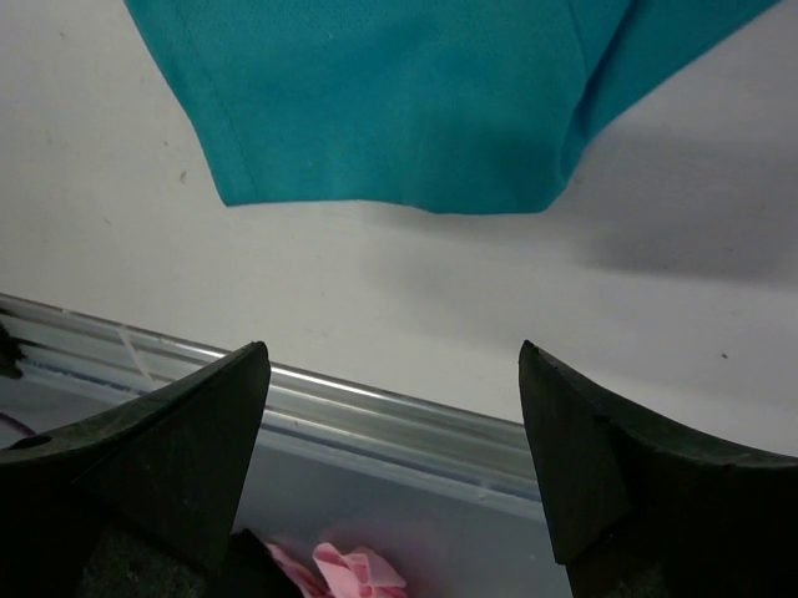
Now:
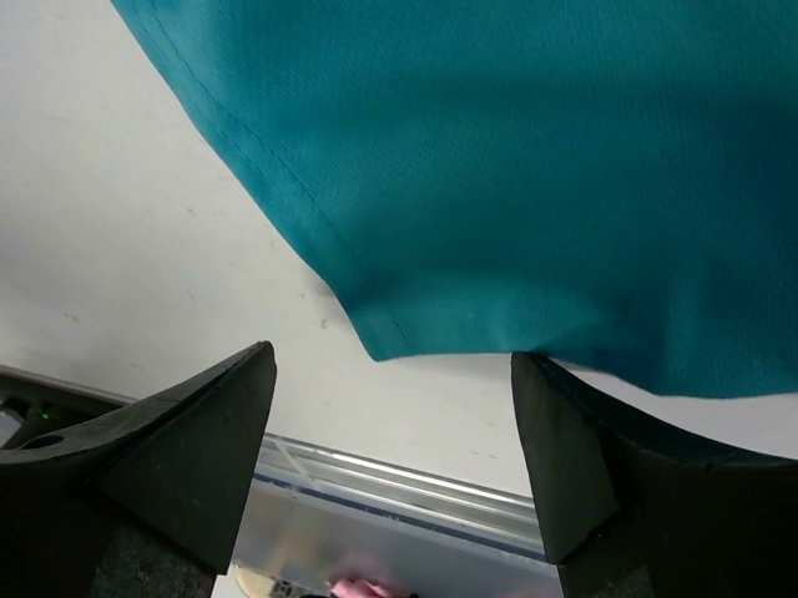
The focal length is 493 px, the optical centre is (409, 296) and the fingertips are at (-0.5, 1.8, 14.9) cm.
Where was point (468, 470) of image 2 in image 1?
[302, 352]
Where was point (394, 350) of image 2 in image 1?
[244, 197]
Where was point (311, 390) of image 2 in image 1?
[162, 260]
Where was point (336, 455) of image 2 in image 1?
[179, 344]
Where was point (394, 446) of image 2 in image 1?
[236, 326]
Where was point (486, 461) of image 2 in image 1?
[318, 340]
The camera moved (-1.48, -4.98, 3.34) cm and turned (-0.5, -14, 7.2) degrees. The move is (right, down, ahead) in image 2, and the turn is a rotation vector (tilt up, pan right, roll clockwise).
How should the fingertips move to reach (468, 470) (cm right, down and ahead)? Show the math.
In image 1: (302, 352)
Lens distortion: small
Without the rotation = (302, 352) rotated by (0.5, 14, -7.2) degrees = (431, 352)
Shift in y = 352 - 470 = -118 px
Pixels from centre = 352 - 296 = 56 px
Depth = (focal length · move down - pixels from centre · move ahead) / shift = (493 · (-4.98) - 56 · 3.34) / (-118) = (-2455.14 - 187.04) / (-118) = -2642.18 / (-118) = 22.4 cm
Right of the camera = (x - centre x) · depth / focal length = (468 - 409) · 22.4 / 493 = 2.7 cm
Down from the camera = (y - centre y) · depth / focal length = (470 - 296) · 22.4 / 493 = 7.9 cm
From the fingertips = (right, down, depth) - fingertips = (2.7, 7.9, 22.4) - (-0.5, 1.8, 14.9) = (3.2, 6.1, 7.5) cm
Between the fingers? no
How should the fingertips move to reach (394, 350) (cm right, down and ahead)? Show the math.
In image 1: (244, 197)
Lens distortion: small
Without the rotation = (244, 197) rotated by (0.5, 14, -7.2) degrees = (359, 211)
Shift in y = 211 - 350 = -139 px
Pixels from centre = 211 - 296 = -85 px
Depth = (focal length · move down - pixels from centre · move ahead) / shift = (493 · (-4.98) - (-85) · 3.34) / (-139) = (-2455.14 - (-283.9)) / (-139) = -2171.24 / (-139) = 15.6 cm
Right of the camera = (x - centre x) · depth / focal length = (394 - 409) · 15.6 / 493 = -0.5 cm
Down from the camera = (y - centre y) · depth / focal length = (350 - 296) · 15.6 / 493 = 1.7 cm
From the fingertips = (right, down, depth) - fingertips = (-0.5, 1.7, 15.6) - (-0.5, 1.8, 14.9) = (0.0, -0.1, 0.7) cm
Between the fingers? maybe
